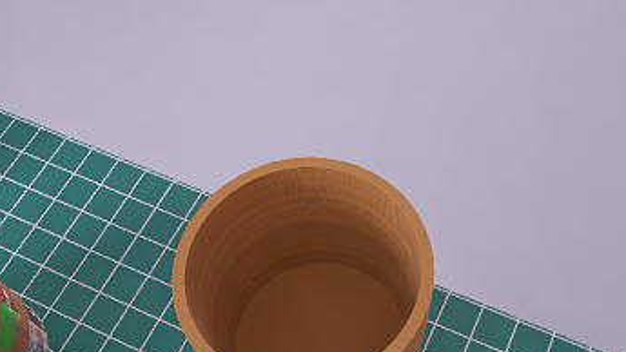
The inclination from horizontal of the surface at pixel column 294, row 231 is 87°.
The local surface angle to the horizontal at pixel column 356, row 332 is 0°.
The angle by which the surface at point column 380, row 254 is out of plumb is 3°.
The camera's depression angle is 58°.
